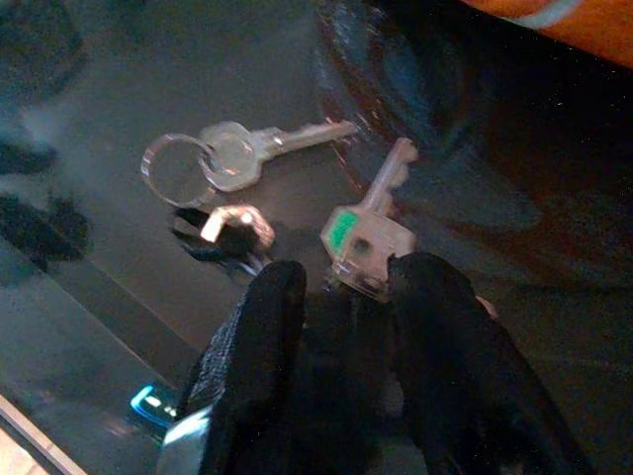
In three-dimensional space, how far apart are the spot at (528, 192) and the keys at (339, 230)? A rough figure will do.

Roughly 3 in.

What distance is the spot at (470, 293) from the camera at? A rough figure will do.

Roughly 3 in.

Next, the distance between the spot at (310, 87) and the spot at (492, 35). A rough figure will do.

Roughly 3 in.

